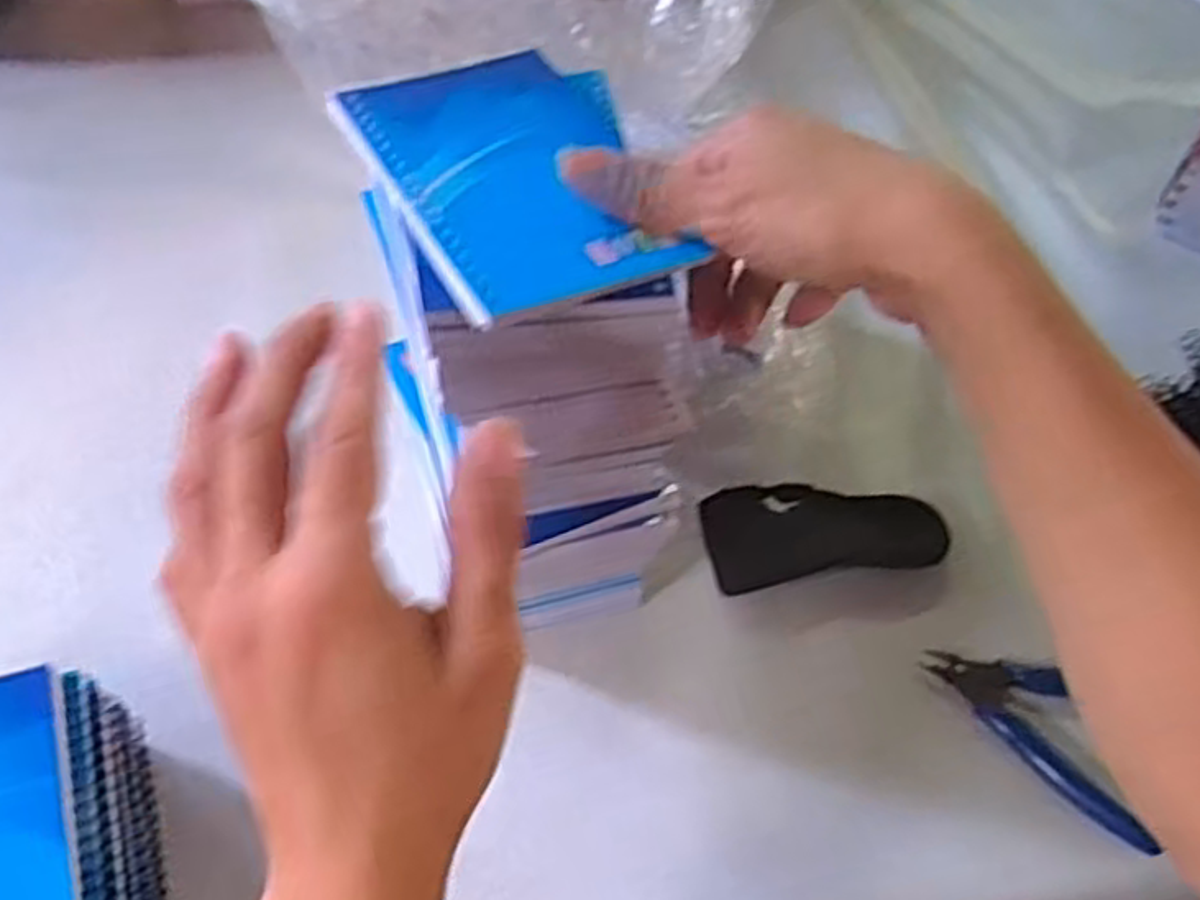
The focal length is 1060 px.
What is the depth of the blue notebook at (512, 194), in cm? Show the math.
Edges: (332, 99), (710, 255)
Physical size ~ 13.8 cm
Apparent size = sqrt((710 - 332)**2 + (255 - 99)**2) = 409 px
Depth = focal length * physical size / apparent size = 1060 * 13.8 / 409 = 35.8 cm
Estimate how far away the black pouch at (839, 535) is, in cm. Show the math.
Edges: (705, 550), (941, 516)
Physical size ~ 12.0 cm
Apparent size = sqrt((941 - 705)**2 + (550 - 516)**2) = 238 px
Depth = focal length * physical size / apparent size = 1060 * 12.0 / 238 = 53.4 cm
